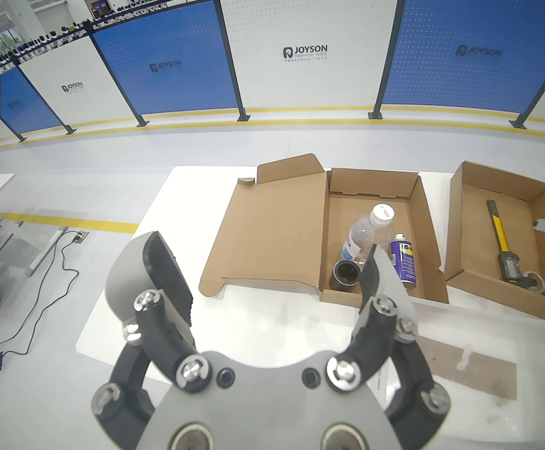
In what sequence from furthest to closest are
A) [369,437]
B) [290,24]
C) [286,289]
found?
[290,24]
[286,289]
[369,437]

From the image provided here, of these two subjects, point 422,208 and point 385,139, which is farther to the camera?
point 385,139

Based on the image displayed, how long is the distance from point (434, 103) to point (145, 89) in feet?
10.74

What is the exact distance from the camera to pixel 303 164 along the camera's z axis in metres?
0.52

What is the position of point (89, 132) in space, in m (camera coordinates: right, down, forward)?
(-2.711, -1.540, 2.888)

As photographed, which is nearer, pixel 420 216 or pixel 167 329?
pixel 167 329

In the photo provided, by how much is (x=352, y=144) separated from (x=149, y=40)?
2297 millimetres

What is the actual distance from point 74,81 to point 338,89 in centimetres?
327.3

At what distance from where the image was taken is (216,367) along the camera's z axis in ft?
0.20

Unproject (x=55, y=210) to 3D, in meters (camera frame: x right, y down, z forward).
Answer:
(-2.170, -0.244, 1.933)

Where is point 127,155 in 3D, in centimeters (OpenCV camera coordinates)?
(-167.0, -93.4, 232.5)

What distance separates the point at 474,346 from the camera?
1.091 feet

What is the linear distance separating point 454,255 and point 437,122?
2.33 meters

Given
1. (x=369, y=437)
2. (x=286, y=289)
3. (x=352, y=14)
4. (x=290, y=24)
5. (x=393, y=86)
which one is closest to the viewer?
(x=369, y=437)

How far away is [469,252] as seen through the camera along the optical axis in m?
0.42

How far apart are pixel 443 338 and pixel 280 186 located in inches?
18.74

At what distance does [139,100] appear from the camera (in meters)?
2.53

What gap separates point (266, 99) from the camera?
225.6 cm

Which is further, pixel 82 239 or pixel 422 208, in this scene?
pixel 82 239

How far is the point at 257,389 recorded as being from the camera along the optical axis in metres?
0.06

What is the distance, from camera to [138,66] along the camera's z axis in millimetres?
2148

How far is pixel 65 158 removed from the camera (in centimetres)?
254.6

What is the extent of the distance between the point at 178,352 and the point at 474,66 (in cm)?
284.2
